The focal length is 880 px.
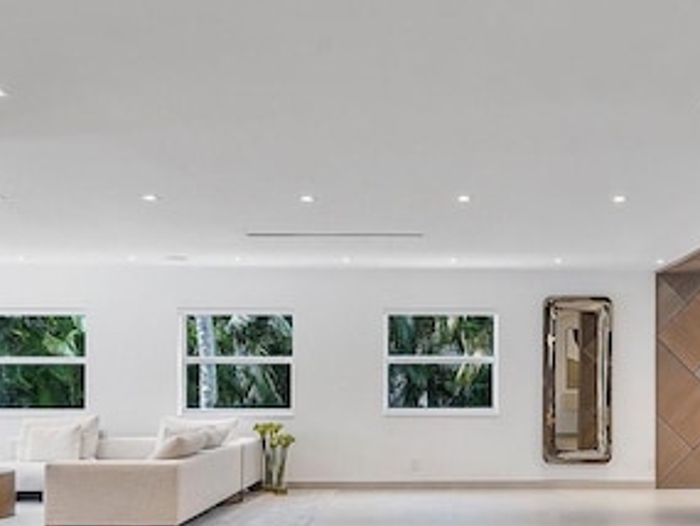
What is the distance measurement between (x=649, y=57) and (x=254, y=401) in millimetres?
8233

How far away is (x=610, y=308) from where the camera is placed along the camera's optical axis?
1088 cm

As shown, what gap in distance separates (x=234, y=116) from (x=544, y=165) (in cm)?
207

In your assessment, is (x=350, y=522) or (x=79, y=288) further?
(x=79, y=288)

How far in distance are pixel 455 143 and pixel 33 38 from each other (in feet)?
7.77

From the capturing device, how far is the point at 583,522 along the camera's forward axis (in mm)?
7924

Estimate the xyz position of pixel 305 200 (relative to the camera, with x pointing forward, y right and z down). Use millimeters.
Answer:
(7108, -322, -465)

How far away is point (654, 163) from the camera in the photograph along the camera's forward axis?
564cm

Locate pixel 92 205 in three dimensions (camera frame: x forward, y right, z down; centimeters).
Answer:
(761, -207, -43)

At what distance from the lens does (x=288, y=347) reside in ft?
37.1

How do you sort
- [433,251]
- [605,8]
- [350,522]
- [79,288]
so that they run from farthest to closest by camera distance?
1. [79,288]
2. [433,251]
3. [350,522]
4. [605,8]

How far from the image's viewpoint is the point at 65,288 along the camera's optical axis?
1147 centimetres

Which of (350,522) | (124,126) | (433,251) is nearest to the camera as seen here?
(124,126)

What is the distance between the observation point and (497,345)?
36.1 ft

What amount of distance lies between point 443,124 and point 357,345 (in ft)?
21.2

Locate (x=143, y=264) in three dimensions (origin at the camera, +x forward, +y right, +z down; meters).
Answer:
(11.18, -2.47, 0.06)

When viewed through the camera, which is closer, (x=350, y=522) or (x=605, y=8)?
(x=605, y=8)

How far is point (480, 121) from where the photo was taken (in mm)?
4900

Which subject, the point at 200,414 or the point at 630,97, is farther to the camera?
the point at 200,414

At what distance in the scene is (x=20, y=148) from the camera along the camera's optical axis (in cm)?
587

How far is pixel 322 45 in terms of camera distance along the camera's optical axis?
3910 millimetres

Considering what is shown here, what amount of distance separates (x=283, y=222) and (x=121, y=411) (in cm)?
443

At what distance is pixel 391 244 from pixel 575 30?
18.4ft
